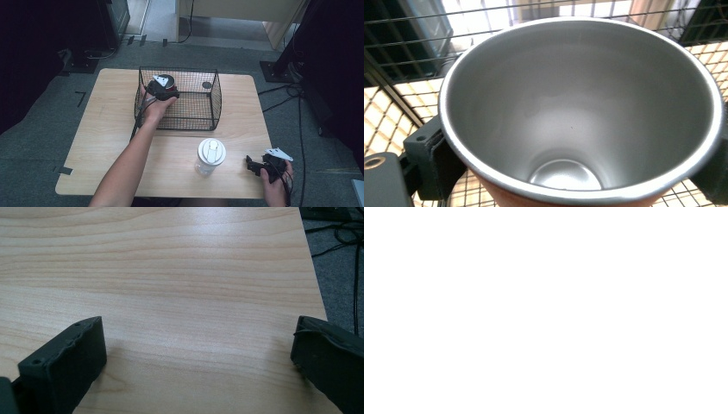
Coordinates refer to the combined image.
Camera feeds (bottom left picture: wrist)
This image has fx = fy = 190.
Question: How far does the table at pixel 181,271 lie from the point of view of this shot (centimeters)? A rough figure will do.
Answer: Approximately 12 centimeters

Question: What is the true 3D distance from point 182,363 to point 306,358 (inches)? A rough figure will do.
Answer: Approximately 2 inches

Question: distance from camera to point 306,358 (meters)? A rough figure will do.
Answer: Approximately 0.08 meters

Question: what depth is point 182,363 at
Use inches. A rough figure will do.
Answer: Approximately 4 inches

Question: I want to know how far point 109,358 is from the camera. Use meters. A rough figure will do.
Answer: Approximately 0.10 meters

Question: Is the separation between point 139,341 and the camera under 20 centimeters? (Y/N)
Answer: Y

